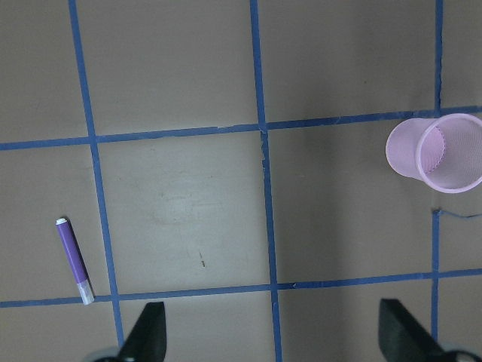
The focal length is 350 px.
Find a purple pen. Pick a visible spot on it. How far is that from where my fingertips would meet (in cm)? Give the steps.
Where the fingertips would meet: pixel (270, 307), depth: about 16.0 cm
Purple pen: pixel (74, 259), depth: about 51.1 cm
Forward = object depth - fingertip depth = 51.1 - 16.0 = 35.1 cm
Right of the fingertips: about -25.8 cm
Down from the fingertips: about 5.6 cm
Straight-line distance = sqrt(forward^2 + right^2 + down^2) = sqrt(35.1^2 + (-25.8)^2 + 5.6^2) = 43.9 cm
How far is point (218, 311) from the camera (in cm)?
53.2
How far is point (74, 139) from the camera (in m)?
0.491
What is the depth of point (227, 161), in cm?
49.4
